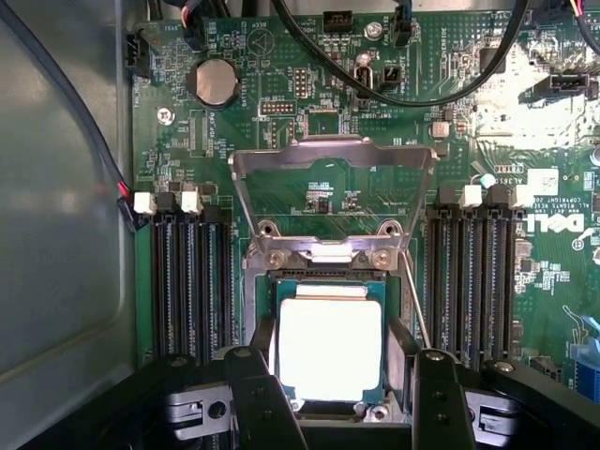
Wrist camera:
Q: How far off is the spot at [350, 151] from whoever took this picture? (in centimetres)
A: 10.4
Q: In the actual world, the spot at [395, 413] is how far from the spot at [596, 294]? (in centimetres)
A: 10.5
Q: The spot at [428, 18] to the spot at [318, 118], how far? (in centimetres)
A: 6.6
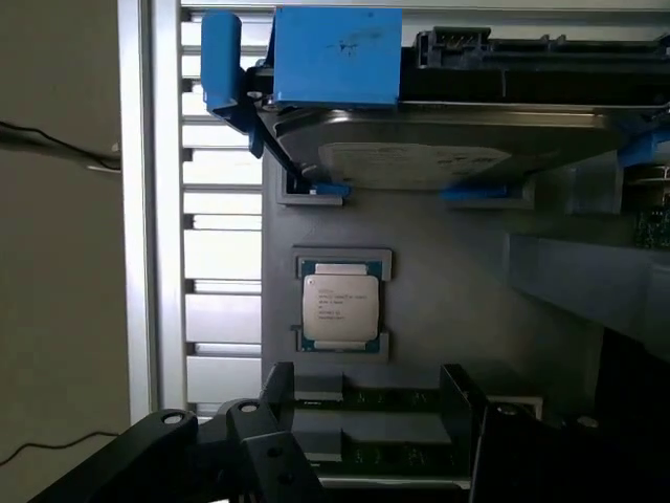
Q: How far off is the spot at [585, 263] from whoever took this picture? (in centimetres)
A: 15.3
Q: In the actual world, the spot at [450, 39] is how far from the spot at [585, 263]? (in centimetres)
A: 10.8
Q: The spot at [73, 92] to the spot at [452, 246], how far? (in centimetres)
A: 116.6
